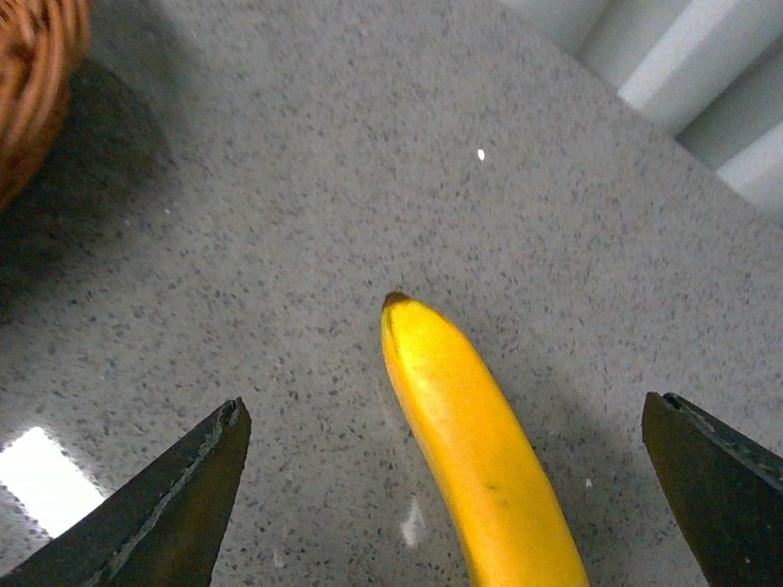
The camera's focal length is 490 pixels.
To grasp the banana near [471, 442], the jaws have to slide right.
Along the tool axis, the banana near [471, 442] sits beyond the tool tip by 4 cm.
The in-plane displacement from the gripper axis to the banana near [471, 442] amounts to 2 cm to the right and 5 cm down.
